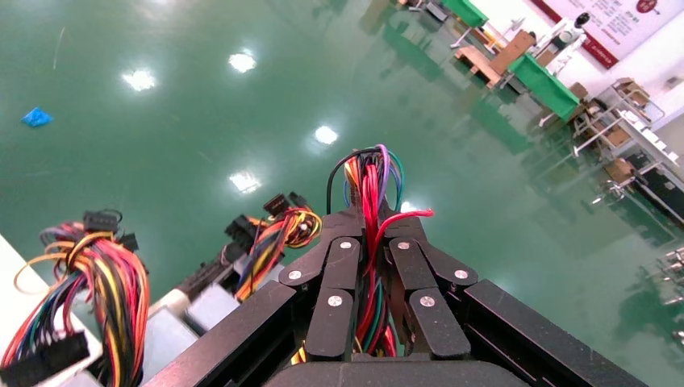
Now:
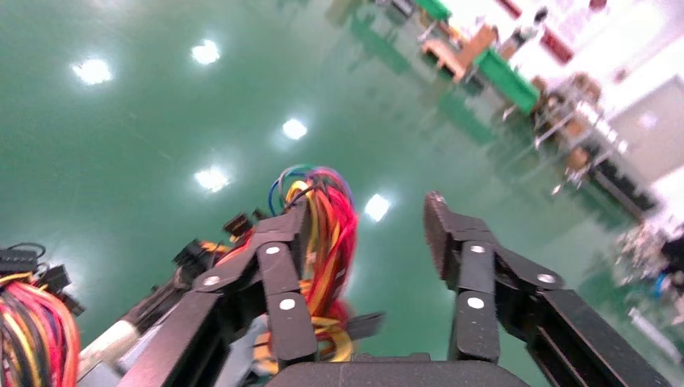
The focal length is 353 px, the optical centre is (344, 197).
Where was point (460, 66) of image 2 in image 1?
[495, 72]
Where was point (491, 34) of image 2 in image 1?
[528, 40]
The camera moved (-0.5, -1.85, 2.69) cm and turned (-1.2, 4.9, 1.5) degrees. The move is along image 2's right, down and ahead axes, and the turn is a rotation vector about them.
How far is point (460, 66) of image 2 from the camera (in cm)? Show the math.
In image 1: (495, 72)
Lens distortion: small
Without the rotation = (495, 72) rotated by (1.2, -4.9, -1.5) degrees = (458, 64)
Parallax in x = 458 - 460 = -2 px, too small to triangulate
Estimated depth ≈ 329.4 cm
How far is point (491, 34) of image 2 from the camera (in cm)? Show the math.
In image 1: (528, 40)
Lens distortion: small
Without the rotation = (528, 40) rotated by (1.2, -4.9, -1.5) degrees = (489, 33)
Parallax in x = 489 - 491 = -2 px, too small to triangulate
Estimated depth ≈ 312.5 cm
